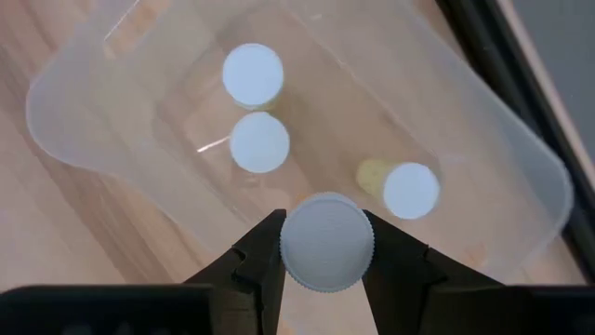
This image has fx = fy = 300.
Question: Work out how far the white cap at pixel [327, 243] is from the camera's viewpoint. Answer none if you can't see it.
Answer: The camera is 8.0 cm from the white cap at pixel [327, 243].

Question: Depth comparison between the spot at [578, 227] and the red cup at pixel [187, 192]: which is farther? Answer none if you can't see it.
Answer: none

